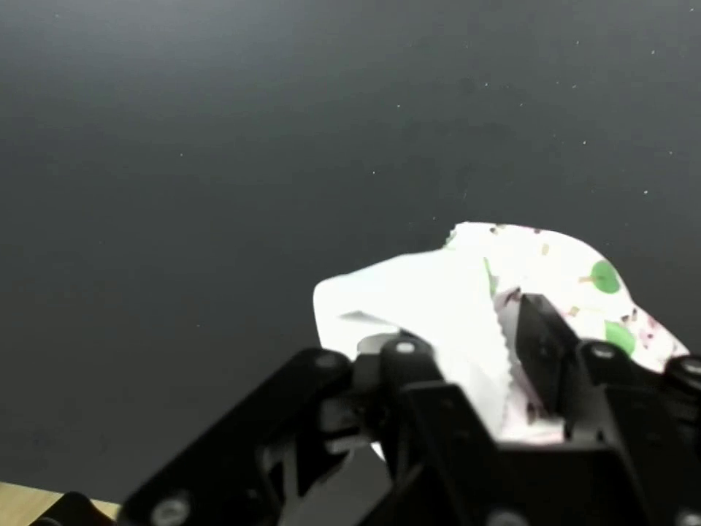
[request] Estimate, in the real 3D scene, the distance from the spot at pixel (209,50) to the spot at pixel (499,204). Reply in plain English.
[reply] The distance is about 25.5 cm.
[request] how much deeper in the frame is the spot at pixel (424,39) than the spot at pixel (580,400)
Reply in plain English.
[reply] The spot at pixel (424,39) sits 26.8 cm further back.
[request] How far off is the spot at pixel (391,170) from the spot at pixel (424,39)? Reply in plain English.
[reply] About 9.7 cm apart.
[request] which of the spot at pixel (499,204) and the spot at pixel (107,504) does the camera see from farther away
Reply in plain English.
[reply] The spot at pixel (107,504) sits farther back.
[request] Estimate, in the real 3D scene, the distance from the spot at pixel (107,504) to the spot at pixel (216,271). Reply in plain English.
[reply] Close to 27.8 cm.
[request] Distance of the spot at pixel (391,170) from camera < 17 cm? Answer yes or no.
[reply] no
